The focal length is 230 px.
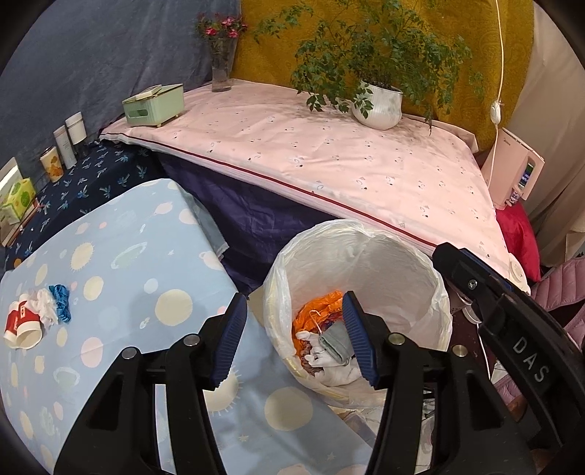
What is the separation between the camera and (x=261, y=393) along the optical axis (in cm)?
19.0

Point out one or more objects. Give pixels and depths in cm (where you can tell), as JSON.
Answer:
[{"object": "grey pouch", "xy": [335, 341], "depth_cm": 38.8}, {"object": "lined bin", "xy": [435, 291], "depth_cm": 26.2}, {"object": "crushed red-and-white cup", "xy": [19, 326]}]

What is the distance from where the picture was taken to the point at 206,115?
0.608 meters

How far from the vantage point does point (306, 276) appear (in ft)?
1.224

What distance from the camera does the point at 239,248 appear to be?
872mm

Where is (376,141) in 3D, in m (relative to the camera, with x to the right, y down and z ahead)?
(0.220, -0.256, 0.531)

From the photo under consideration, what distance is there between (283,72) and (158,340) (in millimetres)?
1119

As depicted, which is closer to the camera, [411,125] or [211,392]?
[211,392]

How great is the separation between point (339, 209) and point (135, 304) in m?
0.337

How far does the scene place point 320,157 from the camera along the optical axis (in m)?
0.437

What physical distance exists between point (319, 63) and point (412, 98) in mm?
257

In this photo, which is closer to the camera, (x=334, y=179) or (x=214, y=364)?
(x=214, y=364)

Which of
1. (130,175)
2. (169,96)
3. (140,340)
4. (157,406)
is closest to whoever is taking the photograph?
(157,406)

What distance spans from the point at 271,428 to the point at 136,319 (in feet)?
0.684

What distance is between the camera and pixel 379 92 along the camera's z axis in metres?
0.502

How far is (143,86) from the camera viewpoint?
68.3 cm

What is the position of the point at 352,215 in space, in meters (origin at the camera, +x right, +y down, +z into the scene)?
(0.095, -0.035, 0.350)

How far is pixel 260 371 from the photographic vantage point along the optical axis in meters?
0.207
